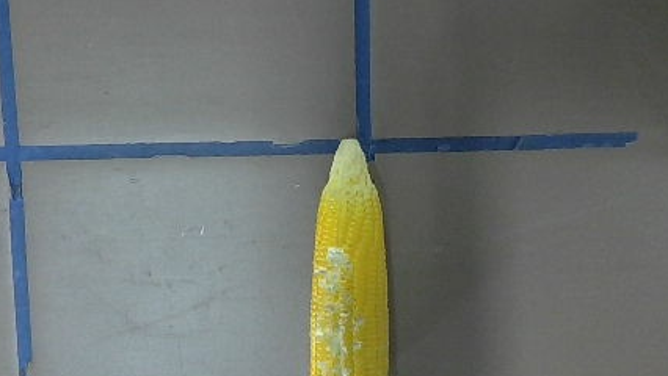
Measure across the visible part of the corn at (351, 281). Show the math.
Physical size ≈ 5.0 cm
Edges: (312, 281), (386, 281)
Apparent size = 386 − 312 = 74 px
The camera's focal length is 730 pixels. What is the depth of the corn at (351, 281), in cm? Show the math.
Distance from the camera = focal length × physical size / apparent size = 730 × 5.0 / 74 = 49.3 cm
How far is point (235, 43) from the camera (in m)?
0.480
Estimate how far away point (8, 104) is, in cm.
48.4
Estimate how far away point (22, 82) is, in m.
0.483
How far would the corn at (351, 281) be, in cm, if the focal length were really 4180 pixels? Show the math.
Distance from the camera = focal length × physical size / apparent size = 4180 × 5.0 / 74 = 282.4 cm
